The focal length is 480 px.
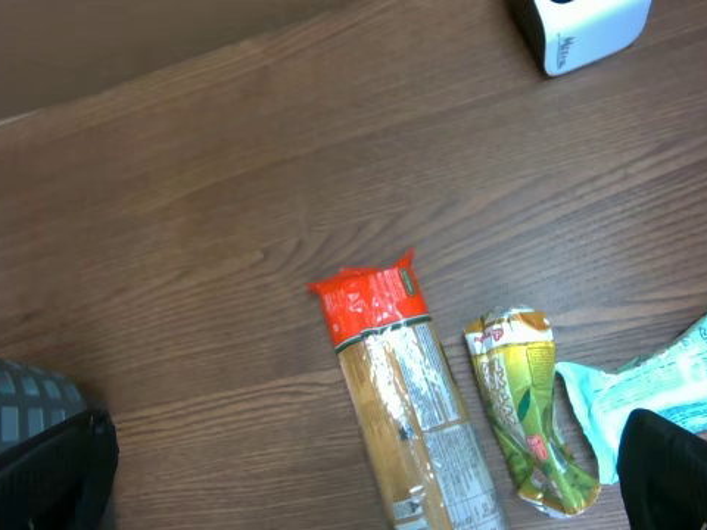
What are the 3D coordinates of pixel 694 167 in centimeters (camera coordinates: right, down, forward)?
(28.0, -8.0, 38.5)

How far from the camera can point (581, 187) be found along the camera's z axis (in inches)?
15.86

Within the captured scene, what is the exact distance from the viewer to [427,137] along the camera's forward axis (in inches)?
17.77

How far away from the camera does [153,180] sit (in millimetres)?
515

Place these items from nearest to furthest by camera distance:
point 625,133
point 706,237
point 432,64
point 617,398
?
point 617,398 < point 706,237 < point 625,133 < point 432,64

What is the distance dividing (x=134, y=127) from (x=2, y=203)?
0.185m

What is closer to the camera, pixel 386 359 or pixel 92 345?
pixel 386 359

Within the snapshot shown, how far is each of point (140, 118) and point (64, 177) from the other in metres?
0.111

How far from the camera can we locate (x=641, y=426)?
0.081 m

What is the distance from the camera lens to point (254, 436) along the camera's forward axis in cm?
41.0

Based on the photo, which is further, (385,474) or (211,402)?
(211,402)

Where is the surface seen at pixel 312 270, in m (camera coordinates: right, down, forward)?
(-0.037, 0.005, 0.440)

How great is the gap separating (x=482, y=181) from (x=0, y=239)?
20.94 inches

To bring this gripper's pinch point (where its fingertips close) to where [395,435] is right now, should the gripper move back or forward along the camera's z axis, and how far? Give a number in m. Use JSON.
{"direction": "forward", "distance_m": 0.250}

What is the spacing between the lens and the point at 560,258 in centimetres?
39.0

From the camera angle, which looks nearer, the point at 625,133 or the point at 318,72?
the point at 625,133

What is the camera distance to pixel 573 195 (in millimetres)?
402

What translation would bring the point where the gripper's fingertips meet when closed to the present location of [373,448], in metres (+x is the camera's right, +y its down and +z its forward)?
(0.015, 0.103, 0.262)

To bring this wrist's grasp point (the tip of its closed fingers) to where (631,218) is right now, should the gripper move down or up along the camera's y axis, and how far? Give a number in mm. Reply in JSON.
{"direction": "up", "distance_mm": 72}

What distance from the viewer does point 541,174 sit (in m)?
0.414

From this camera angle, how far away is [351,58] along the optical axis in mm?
500

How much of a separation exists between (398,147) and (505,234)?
5.19 inches

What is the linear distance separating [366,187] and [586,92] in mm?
217

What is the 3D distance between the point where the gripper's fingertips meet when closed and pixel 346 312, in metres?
0.286

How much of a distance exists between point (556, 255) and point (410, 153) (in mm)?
161

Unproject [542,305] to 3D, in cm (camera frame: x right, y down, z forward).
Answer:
(15.3, 3.3, 38.3)

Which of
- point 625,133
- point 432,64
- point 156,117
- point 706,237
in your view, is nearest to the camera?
point 706,237
